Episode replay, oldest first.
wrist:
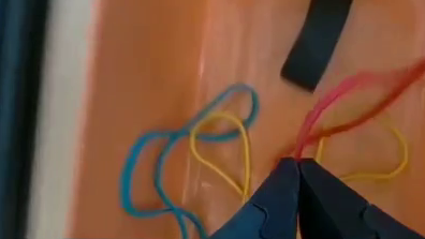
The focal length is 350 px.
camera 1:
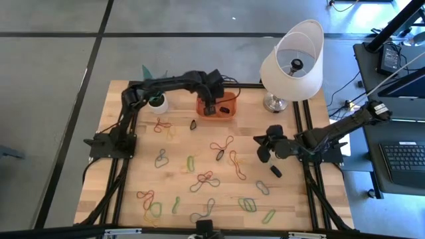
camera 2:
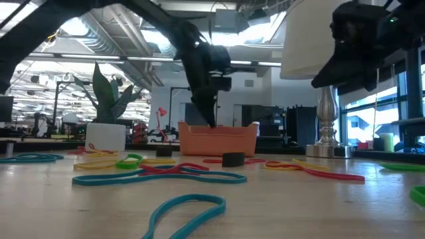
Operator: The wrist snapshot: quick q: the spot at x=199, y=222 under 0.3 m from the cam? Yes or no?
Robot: Yes
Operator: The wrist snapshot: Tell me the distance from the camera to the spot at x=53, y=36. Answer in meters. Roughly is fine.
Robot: 0.20 m
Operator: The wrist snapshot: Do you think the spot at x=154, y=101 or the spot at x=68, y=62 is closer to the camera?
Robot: The spot at x=154, y=101
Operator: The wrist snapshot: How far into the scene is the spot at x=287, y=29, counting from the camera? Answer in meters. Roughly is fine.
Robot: 0.17 m
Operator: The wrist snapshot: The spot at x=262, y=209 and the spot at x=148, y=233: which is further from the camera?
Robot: The spot at x=148, y=233
